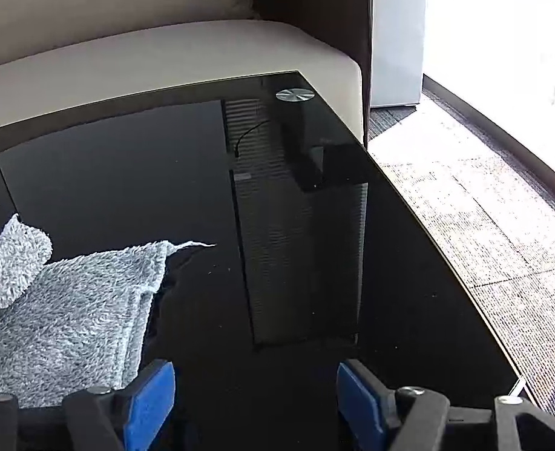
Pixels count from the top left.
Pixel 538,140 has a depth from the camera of 43.9 in.
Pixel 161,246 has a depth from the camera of 9.1 in.
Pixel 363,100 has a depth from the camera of 29.9 in.
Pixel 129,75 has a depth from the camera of 26.9 in.
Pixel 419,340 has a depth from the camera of 7.5 in.
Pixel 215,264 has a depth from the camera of 9.3 in.
